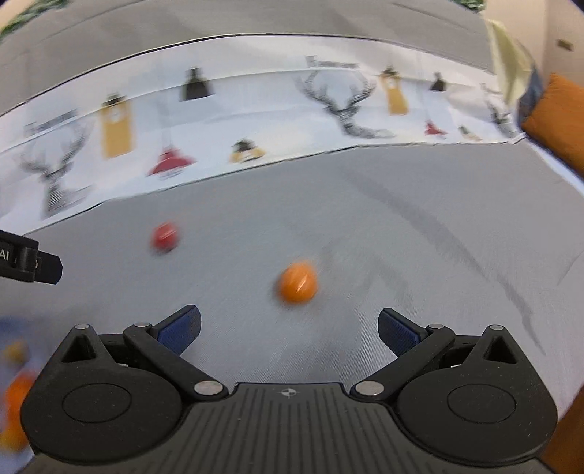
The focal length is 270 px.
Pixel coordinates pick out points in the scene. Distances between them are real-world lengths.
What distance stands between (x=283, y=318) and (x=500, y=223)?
346 millimetres

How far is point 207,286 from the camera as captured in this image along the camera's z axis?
9.92 inches

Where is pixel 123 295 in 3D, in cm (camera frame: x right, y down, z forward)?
(-17.3, 5.9, 23.8)

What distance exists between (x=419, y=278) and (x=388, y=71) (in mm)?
535

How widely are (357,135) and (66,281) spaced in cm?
55.4

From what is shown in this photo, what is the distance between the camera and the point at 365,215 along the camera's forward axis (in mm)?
330

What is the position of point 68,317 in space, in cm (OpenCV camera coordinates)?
(-23.7, 8.3, 20.9)

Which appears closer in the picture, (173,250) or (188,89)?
(173,250)

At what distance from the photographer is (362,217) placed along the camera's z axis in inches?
12.94

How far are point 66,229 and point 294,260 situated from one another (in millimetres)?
355

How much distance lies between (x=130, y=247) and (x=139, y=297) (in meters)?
0.085

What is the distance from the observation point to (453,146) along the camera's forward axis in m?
0.541

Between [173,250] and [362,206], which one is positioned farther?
[362,206]

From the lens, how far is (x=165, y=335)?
0.092 metres

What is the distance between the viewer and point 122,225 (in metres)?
0.323

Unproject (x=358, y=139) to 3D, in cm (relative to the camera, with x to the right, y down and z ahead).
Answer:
(13.2, -19.4, 50.8)

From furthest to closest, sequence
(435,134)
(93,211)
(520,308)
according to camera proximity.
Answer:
(435,134) > (93,211) > (520,308)

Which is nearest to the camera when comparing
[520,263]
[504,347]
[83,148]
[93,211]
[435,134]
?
[504,347]

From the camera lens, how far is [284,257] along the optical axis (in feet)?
0.915

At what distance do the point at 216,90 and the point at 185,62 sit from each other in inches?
3.43

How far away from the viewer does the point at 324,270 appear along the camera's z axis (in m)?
0.266

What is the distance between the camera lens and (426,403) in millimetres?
47

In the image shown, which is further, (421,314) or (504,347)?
(421,314)
